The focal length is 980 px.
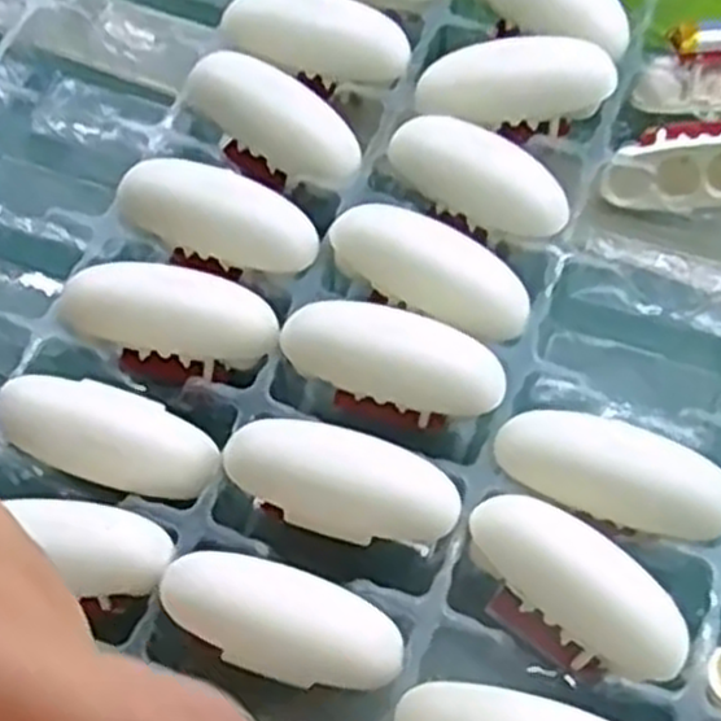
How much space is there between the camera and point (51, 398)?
0.933 feet

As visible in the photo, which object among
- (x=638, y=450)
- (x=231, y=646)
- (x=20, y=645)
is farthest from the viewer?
(x=638, y=450)

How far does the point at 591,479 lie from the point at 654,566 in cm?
4.2

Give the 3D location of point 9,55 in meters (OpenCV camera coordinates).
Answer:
(-0.133, -0.114, 0.384)

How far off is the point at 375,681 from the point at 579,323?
15.4cm

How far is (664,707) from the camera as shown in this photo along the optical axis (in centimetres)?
25.2

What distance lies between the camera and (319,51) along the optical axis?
372 mm

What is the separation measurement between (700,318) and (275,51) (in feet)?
0.582

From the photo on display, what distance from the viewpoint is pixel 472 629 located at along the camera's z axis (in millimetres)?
260

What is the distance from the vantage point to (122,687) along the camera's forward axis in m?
0.107

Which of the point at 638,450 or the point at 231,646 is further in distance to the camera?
the point at 638,450

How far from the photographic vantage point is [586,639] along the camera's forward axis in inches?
10.43

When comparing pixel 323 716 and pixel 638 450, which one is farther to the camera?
pixel 638 450

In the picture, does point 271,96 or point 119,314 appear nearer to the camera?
point 119,314

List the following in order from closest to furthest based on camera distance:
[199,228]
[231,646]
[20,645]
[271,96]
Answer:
[20,645]
[231,646]
[199,228]
[271,96]

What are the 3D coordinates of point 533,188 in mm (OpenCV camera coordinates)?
(56, -54, 339)

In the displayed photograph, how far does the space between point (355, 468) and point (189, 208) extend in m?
0.107

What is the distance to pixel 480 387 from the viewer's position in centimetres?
29.5

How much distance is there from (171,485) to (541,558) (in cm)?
10.8

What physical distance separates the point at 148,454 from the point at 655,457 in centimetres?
14.6

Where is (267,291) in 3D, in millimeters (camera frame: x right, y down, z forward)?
(-30, -21, 322)

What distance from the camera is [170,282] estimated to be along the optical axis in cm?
30.8

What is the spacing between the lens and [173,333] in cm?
30.7
